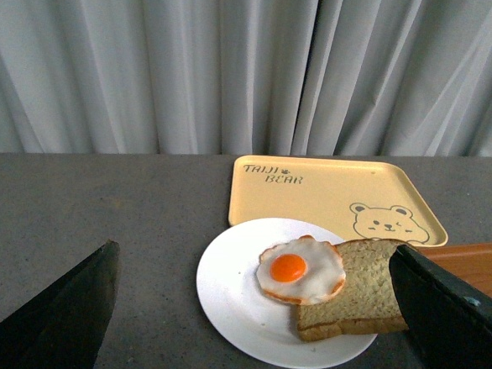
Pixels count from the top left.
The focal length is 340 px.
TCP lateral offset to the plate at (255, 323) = 2.6 centimeters to the right
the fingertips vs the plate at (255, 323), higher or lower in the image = Higher
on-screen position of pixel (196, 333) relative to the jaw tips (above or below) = Below
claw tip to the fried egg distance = 28.8 centimeters
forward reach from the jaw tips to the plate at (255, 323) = 15.3 centimeters
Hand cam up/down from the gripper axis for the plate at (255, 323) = Down
